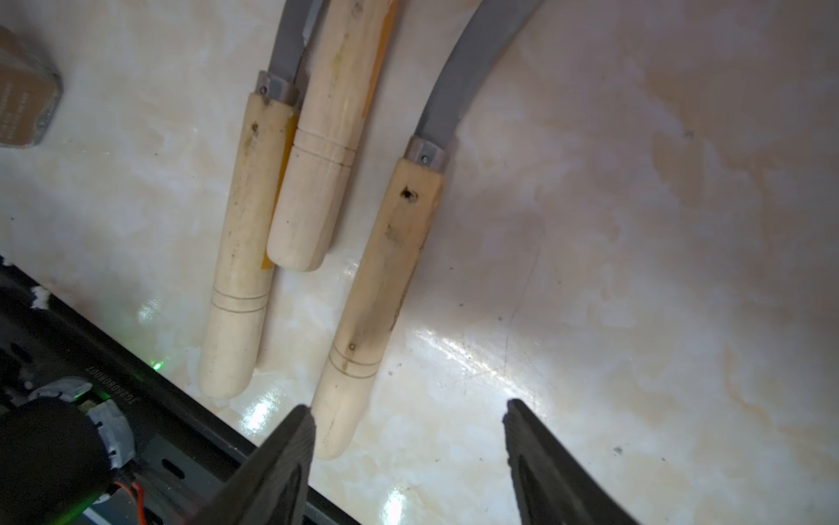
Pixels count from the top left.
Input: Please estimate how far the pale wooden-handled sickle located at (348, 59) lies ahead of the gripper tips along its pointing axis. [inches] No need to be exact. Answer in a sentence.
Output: Along the gripper's pointing direction, the pale wooden-handled sickle located at (348, 59) lies ahead of the fingertips by 2 inches.
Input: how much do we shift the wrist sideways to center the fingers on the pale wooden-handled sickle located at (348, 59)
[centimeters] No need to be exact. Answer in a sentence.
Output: The lateral move that lines the hand up with the pale wooden-handled sickle located at (348, 59) is 2 centimeters to the left.
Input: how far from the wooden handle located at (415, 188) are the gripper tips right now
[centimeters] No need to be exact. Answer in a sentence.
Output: From the fingertips, the distance to the wooden handle located at (415, 188) comes to 7 centimeters.
